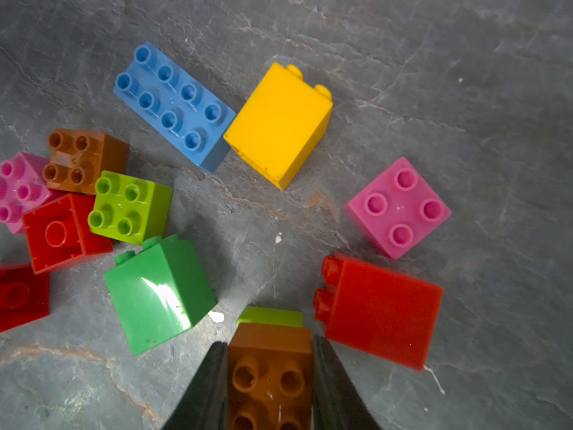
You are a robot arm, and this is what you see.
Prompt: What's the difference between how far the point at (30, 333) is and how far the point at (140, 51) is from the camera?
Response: 2.1 cm

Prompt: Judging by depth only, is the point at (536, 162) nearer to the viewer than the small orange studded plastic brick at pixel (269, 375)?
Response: no

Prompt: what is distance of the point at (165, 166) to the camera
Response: 13.8 cm

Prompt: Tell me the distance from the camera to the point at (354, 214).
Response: 11.6 cm

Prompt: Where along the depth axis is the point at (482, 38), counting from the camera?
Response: 13.2 cm

